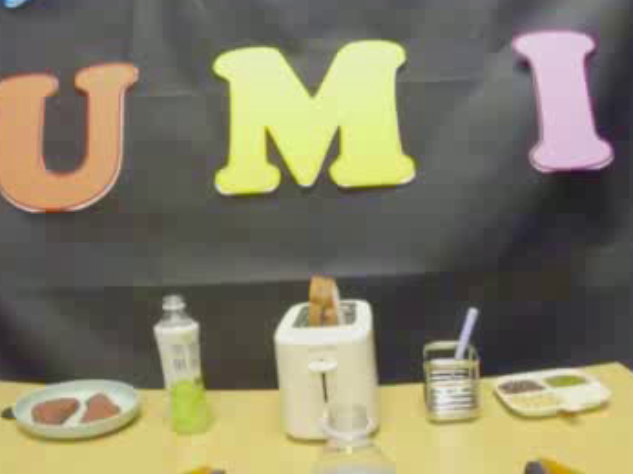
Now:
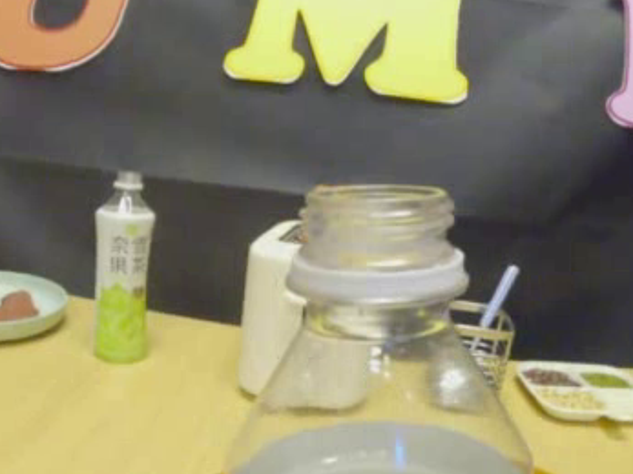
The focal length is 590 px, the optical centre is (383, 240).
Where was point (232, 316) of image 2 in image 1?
[271, 383]
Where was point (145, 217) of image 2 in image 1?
[191, 327]
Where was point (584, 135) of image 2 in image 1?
[516, 186]
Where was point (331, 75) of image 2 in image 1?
[303, 178]
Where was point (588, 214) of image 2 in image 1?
[534, 249]
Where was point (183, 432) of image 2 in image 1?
[264, 471]
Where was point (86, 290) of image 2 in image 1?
[155, 385]
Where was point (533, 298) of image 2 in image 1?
[496, 327]
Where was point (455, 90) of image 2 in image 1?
[404, 171]
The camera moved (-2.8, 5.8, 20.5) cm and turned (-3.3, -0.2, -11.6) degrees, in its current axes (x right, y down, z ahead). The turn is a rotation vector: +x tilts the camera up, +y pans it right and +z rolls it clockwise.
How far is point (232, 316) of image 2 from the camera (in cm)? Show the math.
Match in image 1: (271, 383)
Lens distortion: too large to triangulate
Depth ~ 80.3 cm
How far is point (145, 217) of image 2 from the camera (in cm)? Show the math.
Match in image 1: (191, 327)
Lens distortion: too large to triangulate
Depth ~ 56.6 cm
